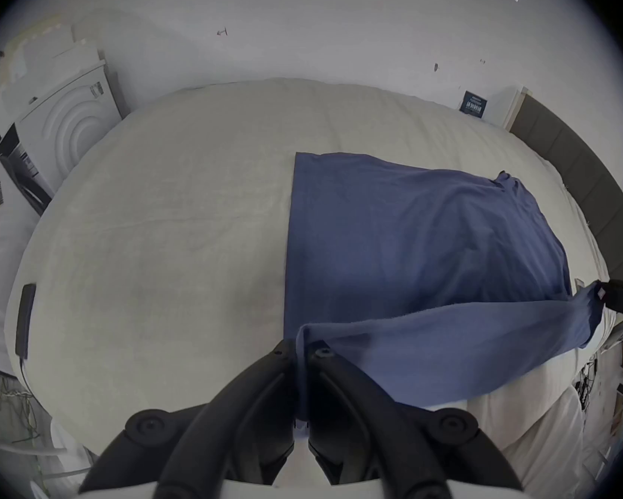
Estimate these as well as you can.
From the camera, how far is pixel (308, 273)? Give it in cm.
About 23.1 cm from the camera.

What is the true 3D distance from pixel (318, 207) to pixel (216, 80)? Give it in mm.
It comes to 956 mm.

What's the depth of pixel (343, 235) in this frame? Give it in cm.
26.0 cm or so.

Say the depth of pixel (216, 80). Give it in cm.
It's roughly 71.5 cm from the lens.

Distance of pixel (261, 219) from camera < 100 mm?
No.

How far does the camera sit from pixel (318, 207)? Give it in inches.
Approximately 11.1 in.

